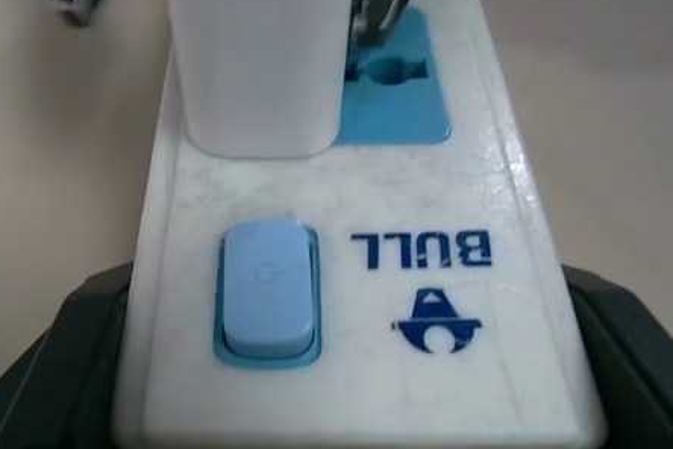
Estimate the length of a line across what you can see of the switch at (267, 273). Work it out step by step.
True size ~ 1.9 cm
Edges: (267, 219), (267, 366)
Apparent size = 366 - 219 = 147 px
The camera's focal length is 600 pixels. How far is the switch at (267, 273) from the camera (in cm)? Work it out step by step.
Distance = focal length * true size / apparent size = 600 * 1.9 / 147 = 7.8 cm
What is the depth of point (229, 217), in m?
0.084
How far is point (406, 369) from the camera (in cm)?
7.1
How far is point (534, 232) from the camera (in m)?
0.081
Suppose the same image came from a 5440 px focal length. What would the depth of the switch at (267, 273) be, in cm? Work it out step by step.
Distance = focal length * true size / apparent size = 5440 * 1.9 / 147 = 70.3 cm
